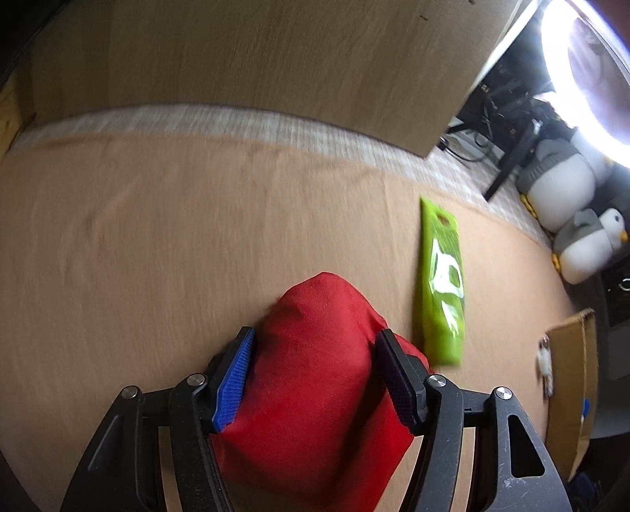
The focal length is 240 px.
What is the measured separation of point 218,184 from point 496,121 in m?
0.387

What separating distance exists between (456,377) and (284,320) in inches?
5.66

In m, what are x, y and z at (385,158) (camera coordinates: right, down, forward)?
(0.071, -0.114, 0.226)

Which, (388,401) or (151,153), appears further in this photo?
(151,153)

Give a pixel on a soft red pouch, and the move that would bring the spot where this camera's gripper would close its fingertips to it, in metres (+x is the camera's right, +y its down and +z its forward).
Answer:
(315, 378), offset (0.000, 0.009, -0.041)

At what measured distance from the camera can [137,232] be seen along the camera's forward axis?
124mm

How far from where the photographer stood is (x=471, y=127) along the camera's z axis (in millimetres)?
271

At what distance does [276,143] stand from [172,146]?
9.1 centimetres

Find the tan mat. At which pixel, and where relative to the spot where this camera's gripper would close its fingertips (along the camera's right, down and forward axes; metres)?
(157, 244), offset (-0.098, -0.049, -0.004)

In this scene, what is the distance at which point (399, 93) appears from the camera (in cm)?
18.6

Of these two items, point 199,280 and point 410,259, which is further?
point 410,259

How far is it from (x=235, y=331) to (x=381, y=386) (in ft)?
0.263

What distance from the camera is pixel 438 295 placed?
15.4 centimetres

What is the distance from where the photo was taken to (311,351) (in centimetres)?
9.6

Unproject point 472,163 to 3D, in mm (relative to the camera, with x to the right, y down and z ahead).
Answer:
(257, -173, 311)

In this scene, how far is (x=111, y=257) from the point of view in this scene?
11.3cm

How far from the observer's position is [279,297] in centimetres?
13.8

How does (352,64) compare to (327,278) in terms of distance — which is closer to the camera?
(327,278)

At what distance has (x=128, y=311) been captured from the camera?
107 millimetres
